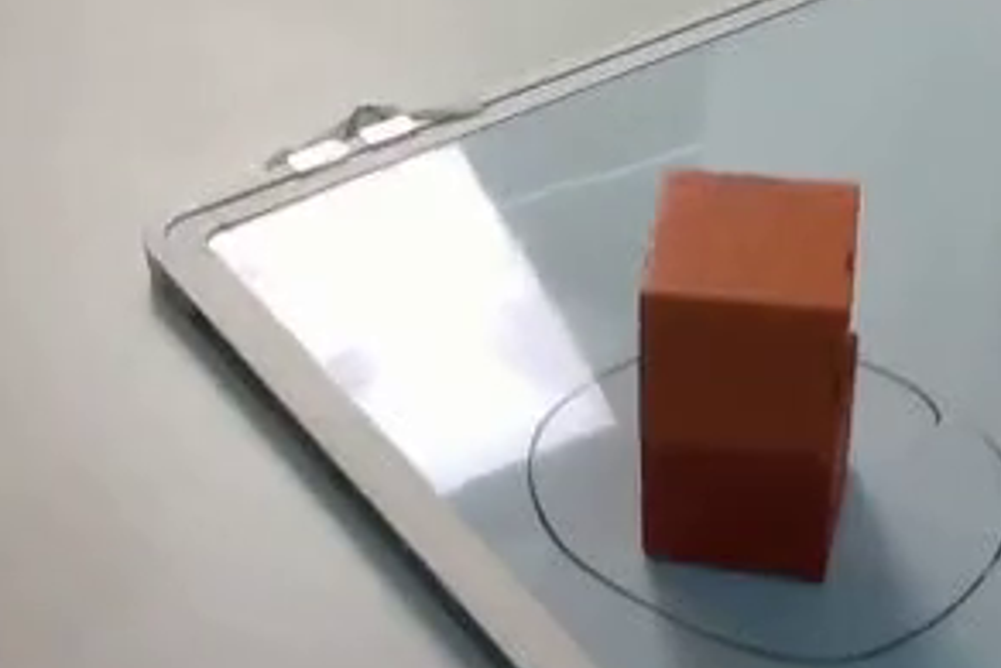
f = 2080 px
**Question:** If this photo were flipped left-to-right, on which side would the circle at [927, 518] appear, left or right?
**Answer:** left

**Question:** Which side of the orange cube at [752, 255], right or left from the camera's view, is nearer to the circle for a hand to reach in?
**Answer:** right

